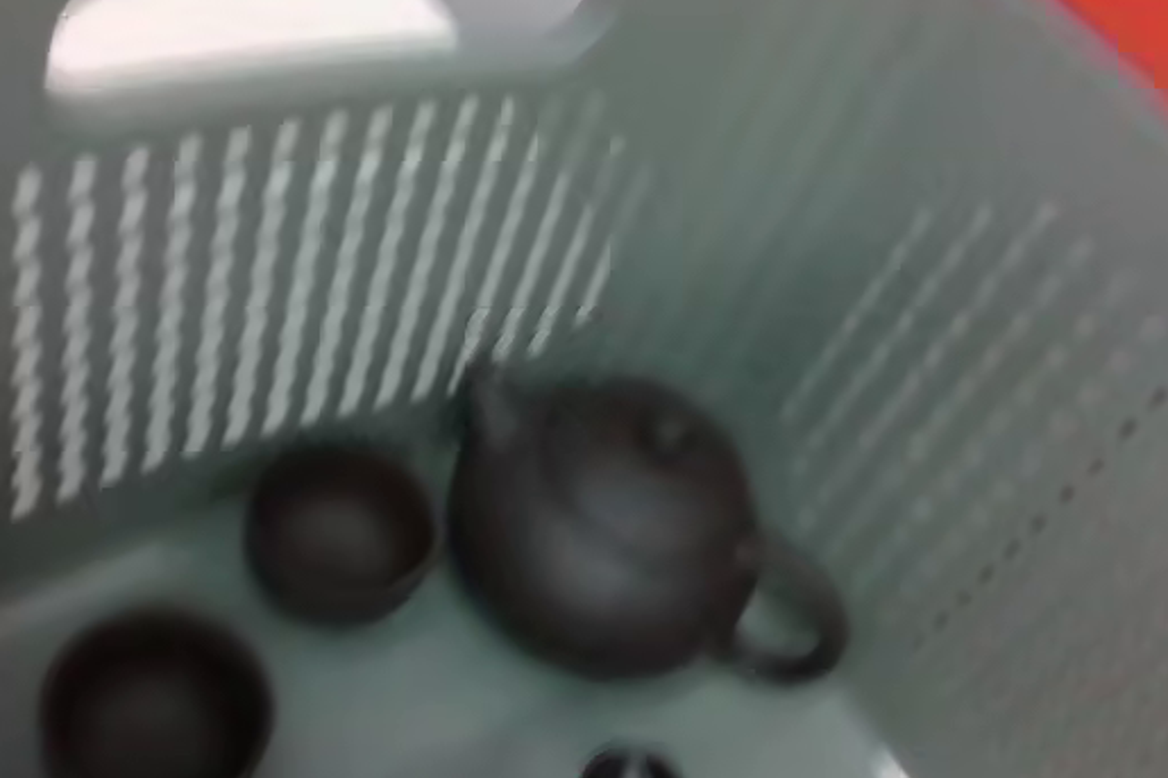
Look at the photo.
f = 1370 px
- Of the black teapot and the small dark bowl @ [155, 699], which is smaller once you account for perspective?
- the small dark bowl
- Quick one: in the image, is the small dark bowl @ [155, 699] right of the black teapot or left of it?
- left
- The small dark bowl @ [155, 699] is the goal: which vertical direction on screen gets the black teapot there?
- down
